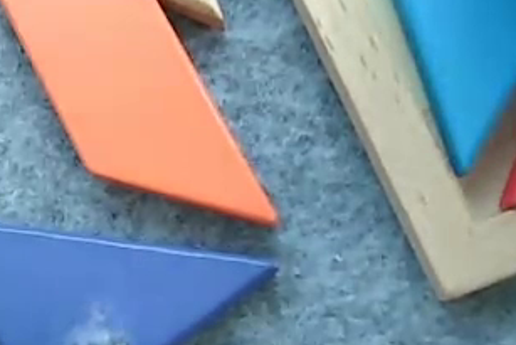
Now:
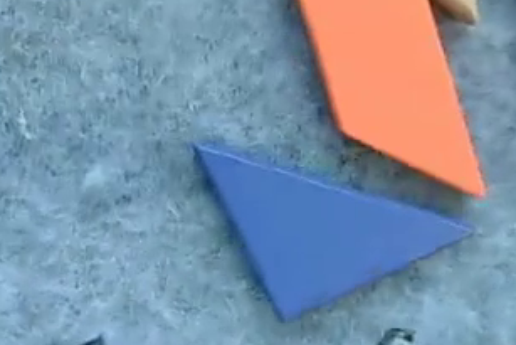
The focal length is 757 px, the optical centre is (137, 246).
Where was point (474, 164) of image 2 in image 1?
[254, 182]
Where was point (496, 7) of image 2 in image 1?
[255, 8]
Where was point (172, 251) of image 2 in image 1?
out of view
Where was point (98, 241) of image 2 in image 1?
out of view
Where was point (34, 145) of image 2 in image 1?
out of view
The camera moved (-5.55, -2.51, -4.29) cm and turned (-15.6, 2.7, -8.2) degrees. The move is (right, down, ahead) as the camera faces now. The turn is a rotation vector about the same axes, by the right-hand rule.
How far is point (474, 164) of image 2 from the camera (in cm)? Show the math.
In image 1: (254, 182)
Lens distortion: small
With the camera's turn undone = (254, 182) rotated by (15.6, -2.7, 8.2) degrees = (247, -18)
Shift in x = 247 - 474 = -227 px
Pixels from centre = 247 - 137 = 110 px
Depth = (focal length * move right - pixels from centre * move ahead) / shift = (757 * (-5.55) - 110 * (-4.29)) / (-227) = (-4201.35 - (-471.9)) / (-227) = -3729.45 / (-227) = 16.4 cm
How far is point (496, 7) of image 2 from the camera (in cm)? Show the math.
In image 1: (255, 8)
Lens distortion: small
With the camera's turn undone = (255, 8) rotated by (15.6, -2.7, 8.2) degrees = (285, -222)
Shift in y = -222 - 7 = -229 px
Pixels from centre = -222 - 246 = -468 px
Depth = (focal length * move down - pixels from centre * move ahead) / shift = (757 * (-2.51) - (-468) * (-4.29)) / (-229) = (-1900.07 - 2007.72) / (-229) = -3907.79 / (-229) = 17.1 cm
